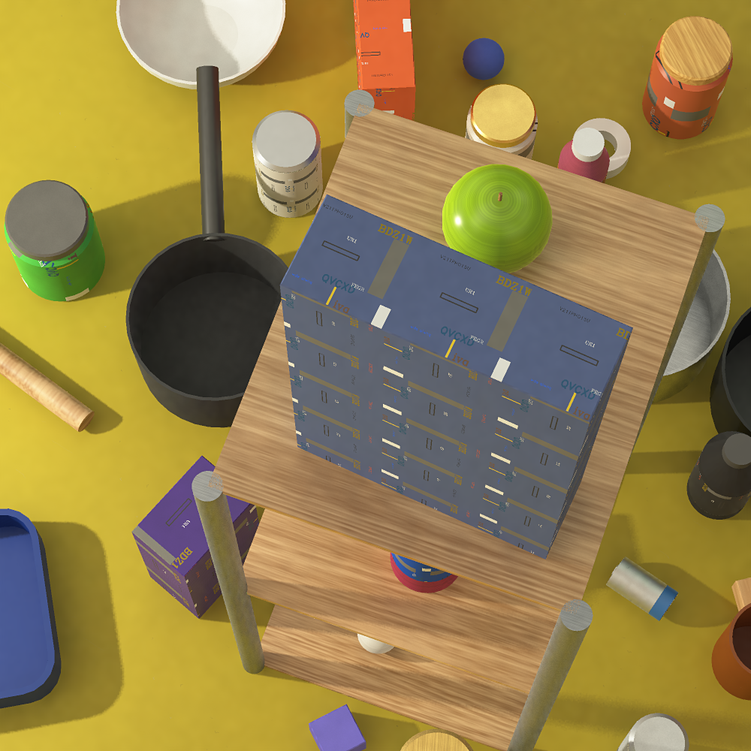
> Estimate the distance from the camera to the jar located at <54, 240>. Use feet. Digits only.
6.9
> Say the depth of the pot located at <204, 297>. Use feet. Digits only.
7.2
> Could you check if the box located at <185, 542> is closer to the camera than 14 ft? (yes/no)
yes
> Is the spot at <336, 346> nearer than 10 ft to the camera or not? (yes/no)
yes
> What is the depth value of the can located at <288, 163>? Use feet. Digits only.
7.0
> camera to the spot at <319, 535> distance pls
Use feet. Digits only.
5.9
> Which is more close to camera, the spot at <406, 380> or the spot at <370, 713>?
spot at <406, 380>
